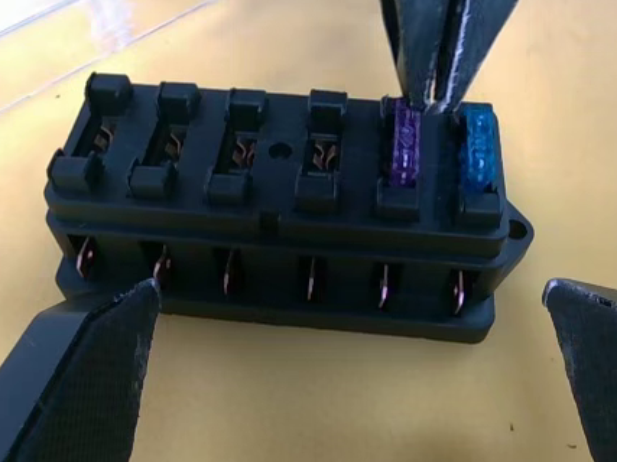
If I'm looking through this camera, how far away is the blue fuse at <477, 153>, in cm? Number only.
11.3
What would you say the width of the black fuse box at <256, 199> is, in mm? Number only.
51
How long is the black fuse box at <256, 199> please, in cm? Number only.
10.5
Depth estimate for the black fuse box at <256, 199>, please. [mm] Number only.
115
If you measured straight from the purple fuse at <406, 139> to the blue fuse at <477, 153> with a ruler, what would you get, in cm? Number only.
1.4
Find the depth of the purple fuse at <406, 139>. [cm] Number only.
11.6
